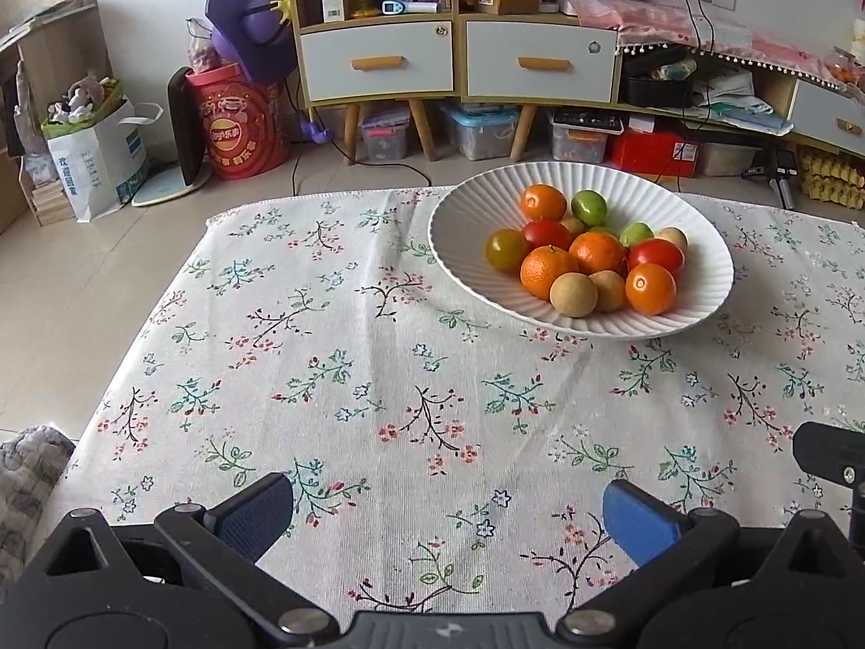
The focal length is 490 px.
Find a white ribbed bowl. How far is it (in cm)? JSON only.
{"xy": [482, 206], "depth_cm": 34.7}
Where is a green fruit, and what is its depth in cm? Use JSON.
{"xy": [587, 204], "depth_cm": 33.3}
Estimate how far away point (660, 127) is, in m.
1.08
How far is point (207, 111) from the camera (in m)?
1.05
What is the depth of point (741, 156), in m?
1.10
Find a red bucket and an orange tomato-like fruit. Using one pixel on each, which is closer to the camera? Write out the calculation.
Red bucket: at (240, 118), depth ≈ 108.2 cm
Orange tomato-like fruit: at (544, 265), depth ≈ 27.9 cm
Comparison: 27.9 < 108.2
Closer: orange tomato-like fruit
